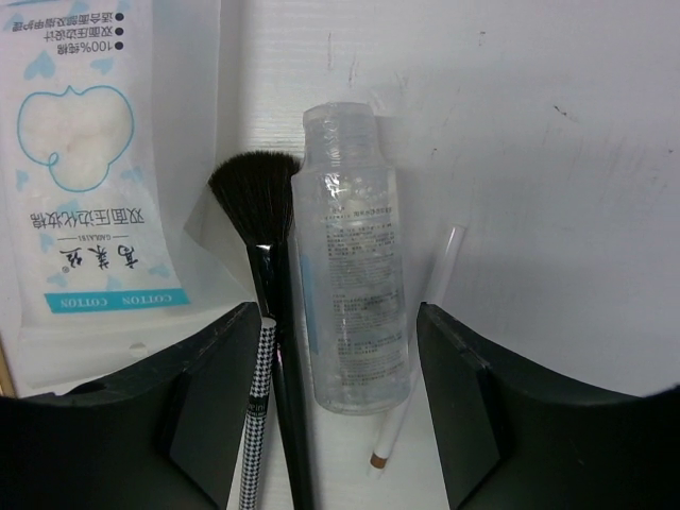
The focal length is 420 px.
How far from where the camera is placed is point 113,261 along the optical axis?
0.16 m

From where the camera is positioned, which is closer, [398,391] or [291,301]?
[398,391]

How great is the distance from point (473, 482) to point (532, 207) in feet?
0.42

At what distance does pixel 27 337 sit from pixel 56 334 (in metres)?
0.02

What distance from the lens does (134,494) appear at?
6.5 cm

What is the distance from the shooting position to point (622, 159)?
17.0 cm

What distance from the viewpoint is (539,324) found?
0.607 feet

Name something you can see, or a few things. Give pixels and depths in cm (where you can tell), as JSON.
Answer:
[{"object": "black brush", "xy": [256, 191], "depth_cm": 17.3}, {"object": "bench", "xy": [553, 159], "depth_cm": 17.3}, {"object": "clear tube", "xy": [351, 288]}]

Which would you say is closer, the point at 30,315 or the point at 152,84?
the point at 152,84

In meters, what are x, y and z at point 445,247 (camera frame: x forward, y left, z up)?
(0.184, -0.048, 0.003)

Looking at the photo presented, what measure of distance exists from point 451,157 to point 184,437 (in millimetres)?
147

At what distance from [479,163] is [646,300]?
0.307 ft

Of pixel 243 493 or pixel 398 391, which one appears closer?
pixel 398 391

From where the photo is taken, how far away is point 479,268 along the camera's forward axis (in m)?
0.18

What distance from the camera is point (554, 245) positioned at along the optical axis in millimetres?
179

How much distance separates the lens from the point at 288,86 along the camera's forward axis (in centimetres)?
18.0

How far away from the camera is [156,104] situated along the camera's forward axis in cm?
15.0

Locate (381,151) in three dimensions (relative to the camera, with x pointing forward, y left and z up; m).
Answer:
(0.180, -0.020, 0.044)
